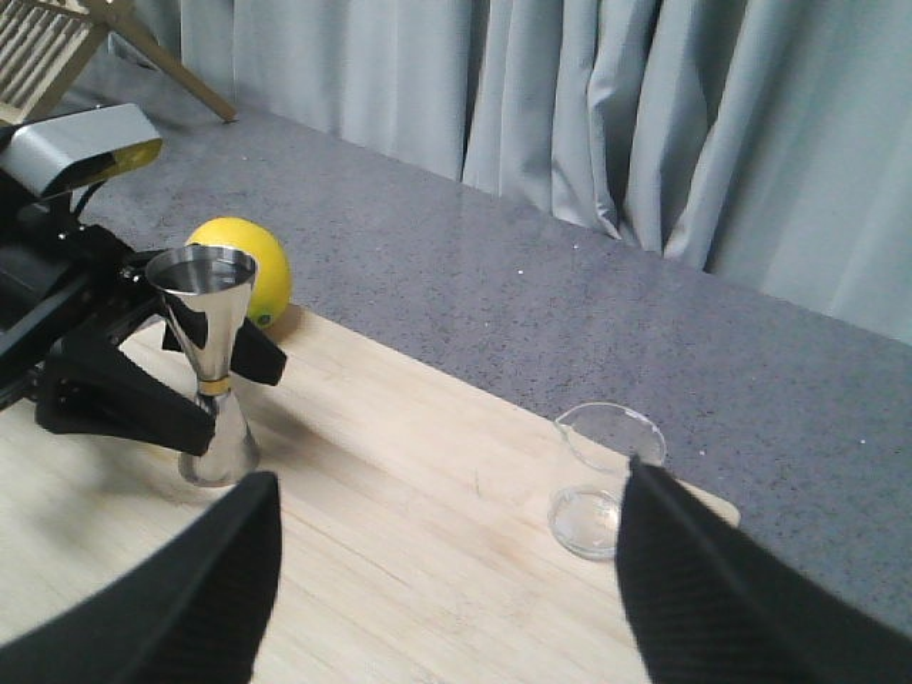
From the wrist camera's view, which side of the lemon at 225,231 faces away from the gripper: left or right?
a) left
b) right
=> a) left
Suppose two copies of the lemon at 225,231 slid sideways at the same speed in opposite directions. Which way, right or left, is the one that exits the photo last going?
a) left
b) right
=> b) right
If the gripper moved left, as seen from its wrist camera, would that carry it toward the jigger at 204,281?
a) no
b) yes
=> b) yes
Would shifting the gripper to the right, as the camera sees it, shrink its sideways misalignment with the jigger at 204,281?
a) yes
b) no
=> b) no
